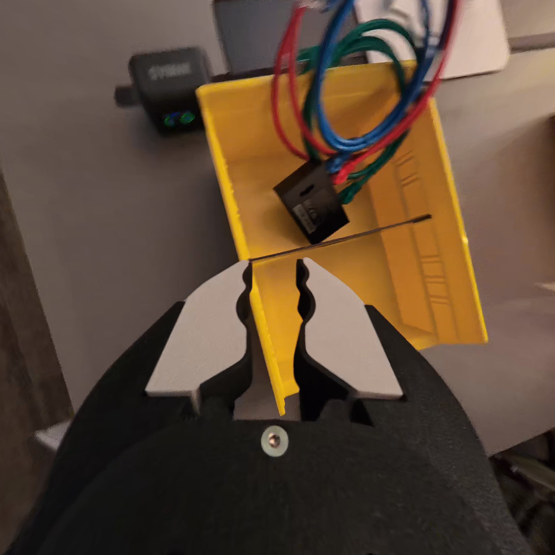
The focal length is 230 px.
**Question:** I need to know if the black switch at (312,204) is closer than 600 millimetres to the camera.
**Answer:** yes

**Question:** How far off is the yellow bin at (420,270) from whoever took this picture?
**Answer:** I'd say 274 millimetres.

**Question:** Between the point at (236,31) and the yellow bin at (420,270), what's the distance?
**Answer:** Somewhere around 373 millimetres.

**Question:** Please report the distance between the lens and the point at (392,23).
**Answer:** I'd estimate 184 millimetres.

